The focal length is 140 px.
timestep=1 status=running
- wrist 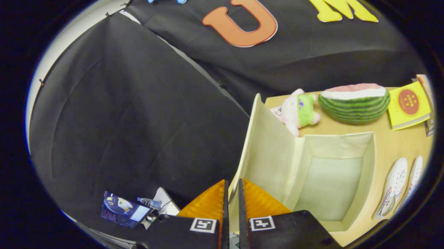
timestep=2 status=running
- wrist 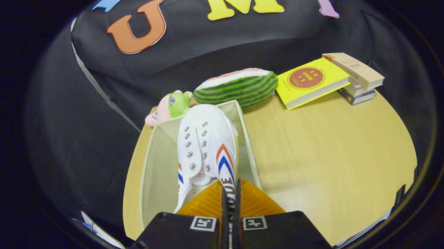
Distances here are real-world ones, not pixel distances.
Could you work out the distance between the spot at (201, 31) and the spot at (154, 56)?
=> 10.4 in
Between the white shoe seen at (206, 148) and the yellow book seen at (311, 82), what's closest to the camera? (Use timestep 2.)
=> the white shoe
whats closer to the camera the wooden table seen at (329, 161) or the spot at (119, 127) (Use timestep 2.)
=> the wooden table seen at (329, 161)
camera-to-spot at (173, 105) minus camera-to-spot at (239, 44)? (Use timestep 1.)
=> 8.5 in
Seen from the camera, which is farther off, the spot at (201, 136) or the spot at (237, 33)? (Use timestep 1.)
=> the spot at (201, 136)
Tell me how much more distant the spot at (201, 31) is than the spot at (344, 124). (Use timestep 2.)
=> 9.1 in
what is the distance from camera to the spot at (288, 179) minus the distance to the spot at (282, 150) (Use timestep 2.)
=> -2.0 in
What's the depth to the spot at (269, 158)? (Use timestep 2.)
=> 10.0 in
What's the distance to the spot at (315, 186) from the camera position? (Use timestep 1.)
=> 12.3 in
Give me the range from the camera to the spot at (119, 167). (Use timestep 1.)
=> 26.3 in
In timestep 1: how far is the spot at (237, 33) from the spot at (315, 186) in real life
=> 31.4 in
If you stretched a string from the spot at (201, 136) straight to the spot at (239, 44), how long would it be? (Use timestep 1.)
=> 26.9 in
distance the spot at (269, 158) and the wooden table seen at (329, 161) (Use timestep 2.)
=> 4.9 in
